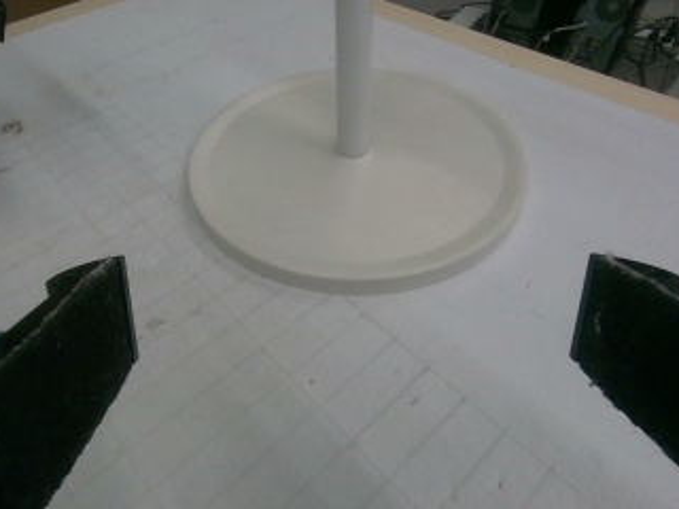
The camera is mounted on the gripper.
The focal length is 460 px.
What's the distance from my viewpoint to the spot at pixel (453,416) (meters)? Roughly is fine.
It's roughly 0.19 m from the lens.
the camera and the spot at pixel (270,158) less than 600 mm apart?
Yep.
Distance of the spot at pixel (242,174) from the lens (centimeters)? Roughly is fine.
Estimated at 28 cm.
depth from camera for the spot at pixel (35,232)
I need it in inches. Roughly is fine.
Looks like 10 in.
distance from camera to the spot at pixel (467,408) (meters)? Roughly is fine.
That's 0.20 m.
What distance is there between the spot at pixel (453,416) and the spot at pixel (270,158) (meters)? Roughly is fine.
Somewhere around 0.18 m.
